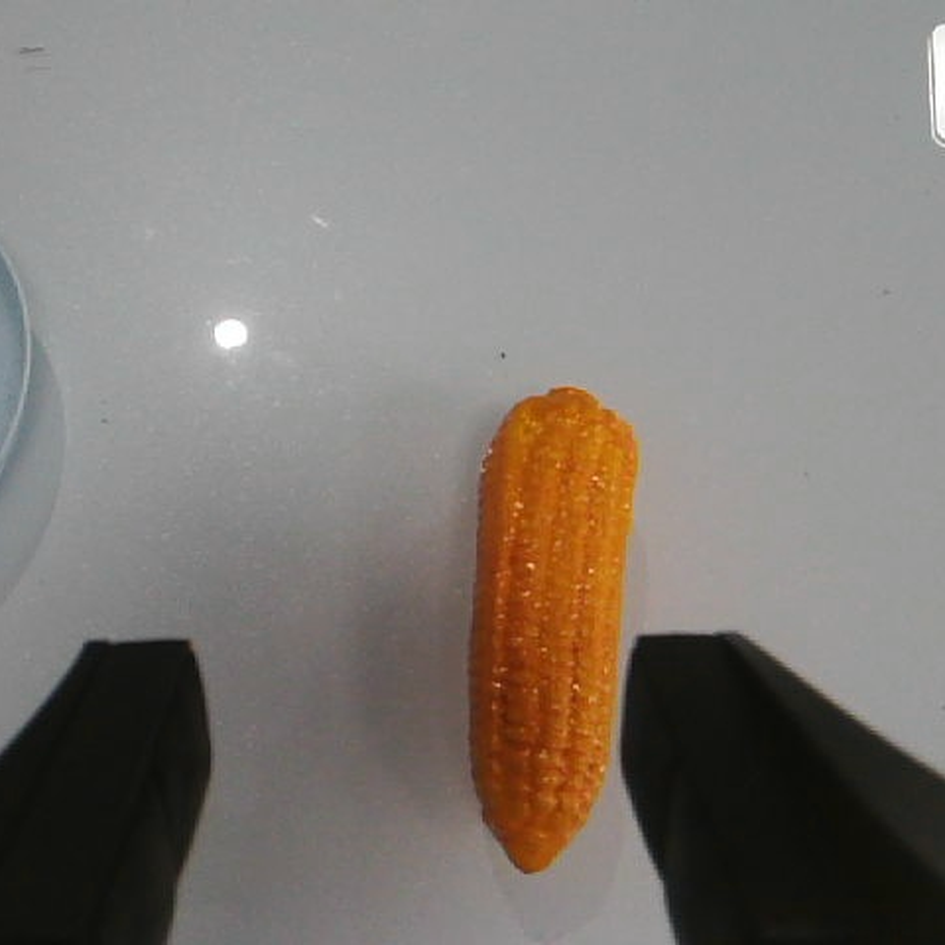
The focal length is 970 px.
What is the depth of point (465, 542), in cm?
31.9
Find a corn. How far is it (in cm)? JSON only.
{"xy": [552, 621], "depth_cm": 26.6}
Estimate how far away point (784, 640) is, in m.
0.31
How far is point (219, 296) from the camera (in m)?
0.36
